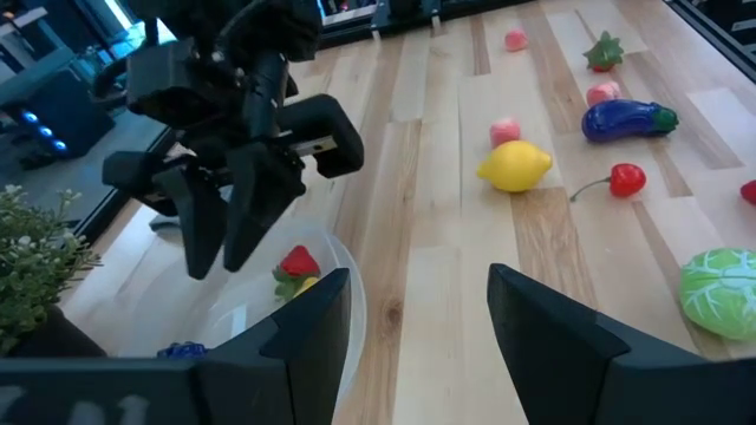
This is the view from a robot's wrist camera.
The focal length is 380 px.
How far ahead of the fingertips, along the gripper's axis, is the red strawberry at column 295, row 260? Roughly 0.179 metres
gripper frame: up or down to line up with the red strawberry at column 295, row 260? Down
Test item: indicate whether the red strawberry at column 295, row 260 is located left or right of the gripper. Left
